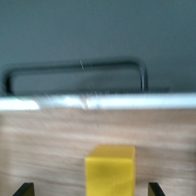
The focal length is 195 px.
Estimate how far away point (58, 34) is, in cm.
32.3
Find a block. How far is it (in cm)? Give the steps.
Pixel: (110, 174)
Endpoints: (85, 175), (135, 175)
Apparent size = 135 - 85 = 50 px
Physical size ≈ 5.0 cm
Distance = focal length * physical size / apparent size = 195 * 5.0 / 50 = 19.5 cm
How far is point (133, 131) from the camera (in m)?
0.252
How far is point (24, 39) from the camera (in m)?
0.335
